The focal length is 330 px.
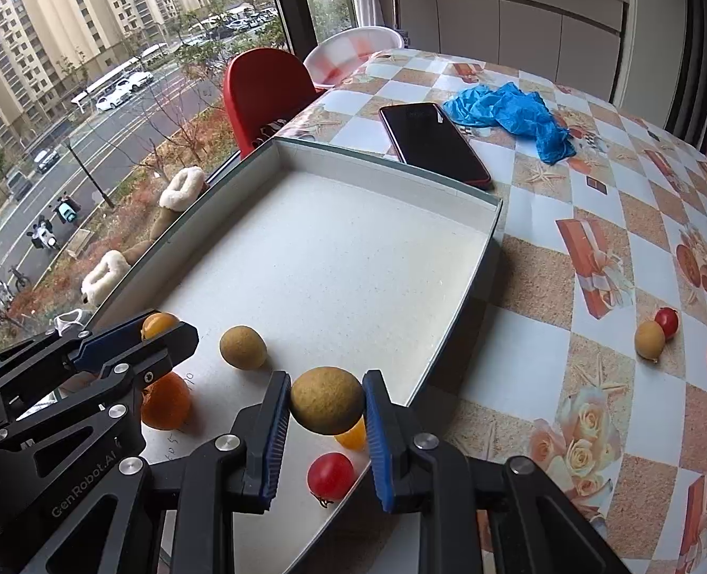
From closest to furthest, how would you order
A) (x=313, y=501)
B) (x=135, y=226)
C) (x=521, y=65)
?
(x=313, y=501) → (x=521, y=65) → (x=135, y=226)

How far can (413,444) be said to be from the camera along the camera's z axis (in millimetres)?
76

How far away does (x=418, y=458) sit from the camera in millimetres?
72

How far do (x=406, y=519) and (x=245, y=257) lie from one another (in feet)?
0.683

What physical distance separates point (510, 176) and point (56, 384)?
37.2 cm

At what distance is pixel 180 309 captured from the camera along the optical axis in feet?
0.707

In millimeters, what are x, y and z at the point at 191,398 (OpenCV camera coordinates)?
(-101, 70, 177)

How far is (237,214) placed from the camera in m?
0.266

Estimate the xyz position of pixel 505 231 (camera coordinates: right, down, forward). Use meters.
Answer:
(0.119, -0.044, 0.232)

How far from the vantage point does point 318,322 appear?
200mm

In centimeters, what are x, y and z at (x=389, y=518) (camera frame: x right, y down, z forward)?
(2.2, 11.8, 13.5)

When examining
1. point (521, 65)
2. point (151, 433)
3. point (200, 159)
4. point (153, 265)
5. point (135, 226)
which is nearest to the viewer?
point (151, 433)

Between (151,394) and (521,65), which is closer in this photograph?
(151,394)

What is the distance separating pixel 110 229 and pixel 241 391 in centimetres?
207.6

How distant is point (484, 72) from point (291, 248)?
465mm

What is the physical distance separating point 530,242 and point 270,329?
201mm

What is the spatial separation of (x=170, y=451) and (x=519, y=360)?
0.220 m

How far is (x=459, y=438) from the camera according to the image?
156 millimetres

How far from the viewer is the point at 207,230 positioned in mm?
252

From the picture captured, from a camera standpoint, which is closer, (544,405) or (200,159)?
(544,405)

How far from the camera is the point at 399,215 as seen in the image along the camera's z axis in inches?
9.67

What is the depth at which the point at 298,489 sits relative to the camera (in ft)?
0.474

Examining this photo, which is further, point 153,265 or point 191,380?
point 153,265
